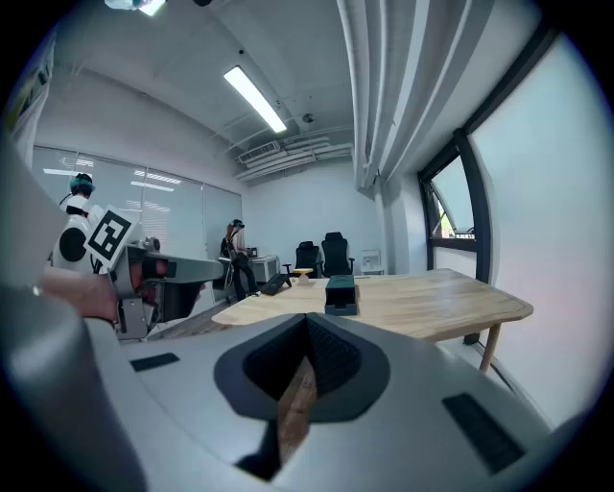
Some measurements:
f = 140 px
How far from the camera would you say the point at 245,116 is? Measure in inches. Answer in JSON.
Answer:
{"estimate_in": 74.5}
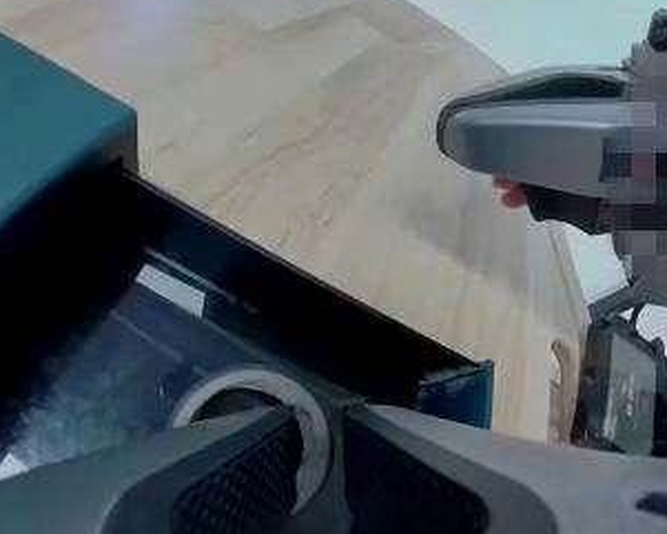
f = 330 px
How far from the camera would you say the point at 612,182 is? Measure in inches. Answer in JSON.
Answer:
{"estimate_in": 4.1}
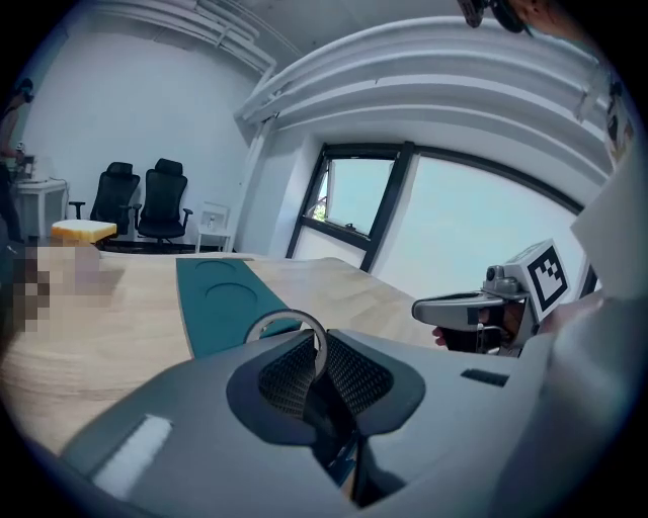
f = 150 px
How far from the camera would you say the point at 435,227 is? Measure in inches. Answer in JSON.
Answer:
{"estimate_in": 38.3}
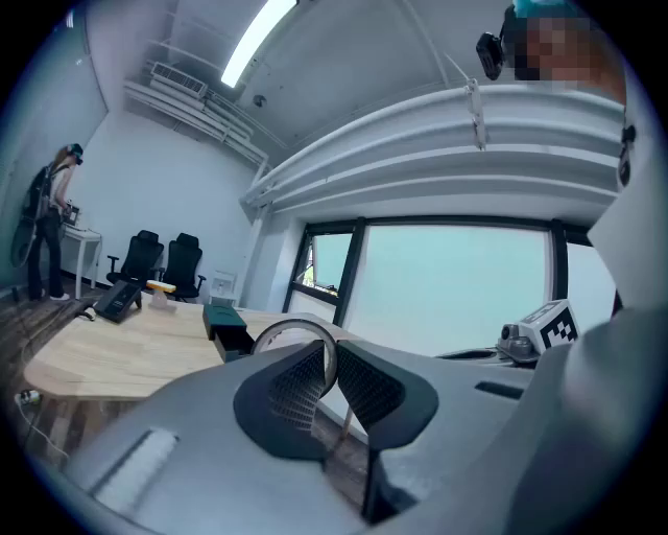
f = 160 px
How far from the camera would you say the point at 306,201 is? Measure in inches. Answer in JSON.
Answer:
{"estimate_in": 77.5}
